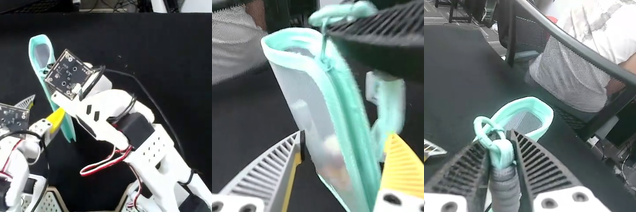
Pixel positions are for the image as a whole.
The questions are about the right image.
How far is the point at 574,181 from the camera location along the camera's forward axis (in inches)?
3.43

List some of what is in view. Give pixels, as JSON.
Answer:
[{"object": "mesh chair", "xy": [575, 75]}]

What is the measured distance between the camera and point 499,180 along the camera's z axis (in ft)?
0.364

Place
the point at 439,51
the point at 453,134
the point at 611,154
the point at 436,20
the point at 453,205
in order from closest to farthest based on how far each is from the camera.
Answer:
the point at 453,205 → the point at 453,134 → the point at 439,51 → the point at 611,154 → the point at 436,20

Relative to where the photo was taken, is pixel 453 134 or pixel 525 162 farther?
pixel 453 134

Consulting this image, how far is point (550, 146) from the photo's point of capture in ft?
1.520

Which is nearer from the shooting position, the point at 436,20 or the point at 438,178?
the point at 438,178

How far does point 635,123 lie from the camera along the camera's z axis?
3.590 feet

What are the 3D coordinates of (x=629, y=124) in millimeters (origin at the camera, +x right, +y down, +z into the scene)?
(525, 99, 1097)

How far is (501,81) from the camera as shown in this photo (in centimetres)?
55.1

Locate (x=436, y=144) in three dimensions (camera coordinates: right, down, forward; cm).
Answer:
(-16.9, 6.9, 35.6)

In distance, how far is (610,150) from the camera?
3.992 ft

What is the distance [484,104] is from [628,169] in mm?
1054

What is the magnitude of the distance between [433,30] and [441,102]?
0.952 feet

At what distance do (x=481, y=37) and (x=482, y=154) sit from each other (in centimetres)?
63.2

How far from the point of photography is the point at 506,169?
11.2 centimetres

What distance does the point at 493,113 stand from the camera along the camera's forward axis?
460 millimetres

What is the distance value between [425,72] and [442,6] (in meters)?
1.656
